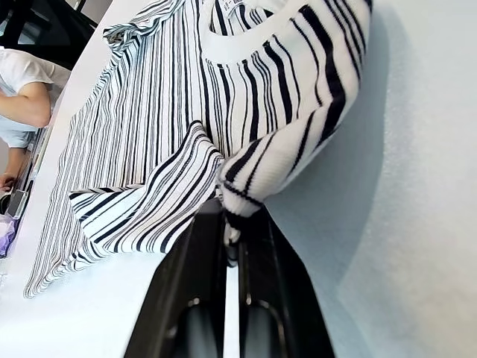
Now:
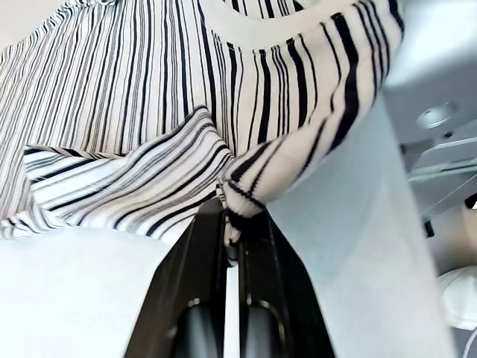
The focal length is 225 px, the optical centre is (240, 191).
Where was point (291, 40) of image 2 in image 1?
moved
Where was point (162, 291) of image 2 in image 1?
on the gripper
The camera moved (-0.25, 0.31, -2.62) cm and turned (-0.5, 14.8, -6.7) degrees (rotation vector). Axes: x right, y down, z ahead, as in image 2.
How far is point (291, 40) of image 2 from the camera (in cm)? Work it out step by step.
Same point in image 1: it moved, so can't triangulate
Estimated depth ≈ 13.7 cm
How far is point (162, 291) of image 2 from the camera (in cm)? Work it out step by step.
Same point in image 1: it moves with the camera, so can't triangulate
Estimated depth ≈ 5.8 cm
